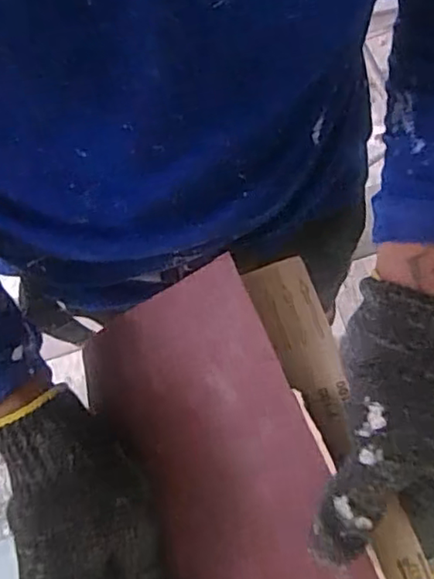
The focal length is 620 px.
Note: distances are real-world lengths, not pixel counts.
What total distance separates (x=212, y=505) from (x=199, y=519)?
0.037ft

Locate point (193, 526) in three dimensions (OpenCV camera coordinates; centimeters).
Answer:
(-1.4, 13.7, 38.2)

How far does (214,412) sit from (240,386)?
24 mm

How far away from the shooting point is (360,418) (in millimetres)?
310

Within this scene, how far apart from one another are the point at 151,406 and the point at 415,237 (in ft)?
0.630

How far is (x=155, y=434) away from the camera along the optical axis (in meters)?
0.397

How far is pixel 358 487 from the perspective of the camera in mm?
309

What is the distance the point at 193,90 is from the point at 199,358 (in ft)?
0.570

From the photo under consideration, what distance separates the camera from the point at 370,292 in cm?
33.3

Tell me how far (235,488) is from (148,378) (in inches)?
3.32

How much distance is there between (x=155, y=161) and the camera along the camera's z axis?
31.6 cm

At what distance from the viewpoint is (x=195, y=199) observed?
1.106 ft

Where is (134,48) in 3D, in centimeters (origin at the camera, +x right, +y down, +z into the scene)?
(-3.4, -9.9, 24.4)

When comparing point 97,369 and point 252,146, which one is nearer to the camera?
point 252,146

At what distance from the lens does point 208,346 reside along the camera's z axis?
1.265 ft

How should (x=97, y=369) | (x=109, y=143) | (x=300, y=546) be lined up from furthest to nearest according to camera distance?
1. (x=97, y=369)
2. (x=300, y=546)
3. (x=109, y=143)

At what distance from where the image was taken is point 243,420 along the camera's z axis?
0.375 m

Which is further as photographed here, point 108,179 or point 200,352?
point 200,352

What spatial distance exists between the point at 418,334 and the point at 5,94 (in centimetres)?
22.2

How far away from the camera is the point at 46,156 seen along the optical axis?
1.058 feet

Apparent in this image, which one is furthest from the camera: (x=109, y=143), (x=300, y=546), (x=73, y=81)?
(x=300, y=546)

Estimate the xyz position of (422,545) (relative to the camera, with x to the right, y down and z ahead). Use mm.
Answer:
(108, 132, 341)

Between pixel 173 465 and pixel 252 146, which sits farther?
pixel 173 465
